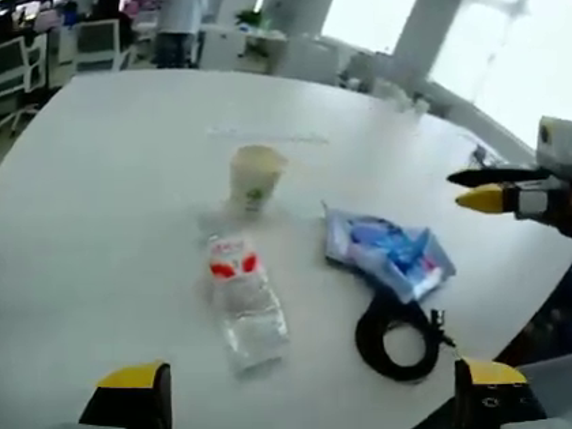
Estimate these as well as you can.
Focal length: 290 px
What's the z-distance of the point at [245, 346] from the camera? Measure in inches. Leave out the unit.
9.2

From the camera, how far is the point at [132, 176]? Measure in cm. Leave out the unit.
40.3

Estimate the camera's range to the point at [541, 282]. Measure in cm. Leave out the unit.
48.1

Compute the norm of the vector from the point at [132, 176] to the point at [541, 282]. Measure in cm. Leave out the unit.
88.5

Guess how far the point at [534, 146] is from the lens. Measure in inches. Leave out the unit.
64.2

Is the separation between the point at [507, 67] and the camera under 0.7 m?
No

